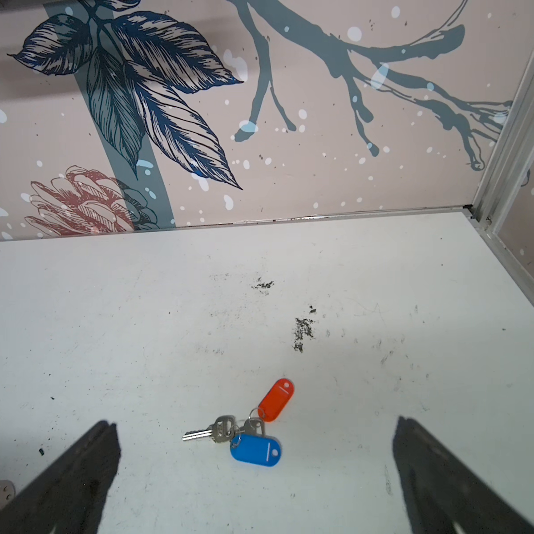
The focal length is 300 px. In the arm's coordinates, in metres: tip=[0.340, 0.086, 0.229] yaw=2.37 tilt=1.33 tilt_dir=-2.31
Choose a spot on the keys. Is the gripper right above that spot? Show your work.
Keys: pixel (248, 428)
Spot straight below the gripper: below the picture
Gap right in the picture ~ -0.030 m
Gap up in the picture ~ 0.090 m
Picture right, in the arm's axes = (cos(yaw), sin(yaw)) = (cos(2.37), sin(2.37)) = (-0.717, 0.697)
Picture up, in the arm's axes = (-sin(yaw), cos(yaw)) = (-0.697, -0.717)
Move = gap right * picture right + gap up * picture up = -0.030 * (-0.717, 0.697) + 0.090 * (-0.697, -0.717) = (-0.041, -0.085) m
New position = tip + move = (0.340, 0.086) + (-0.041, -0.085) = (0.299, 0.001) m
Length of the move = sqrt((-0.041)**2 + (-0.085)**2) = 0.094 m
Lined up (within 0.02 m)? 0.094 >= 0.02, so no
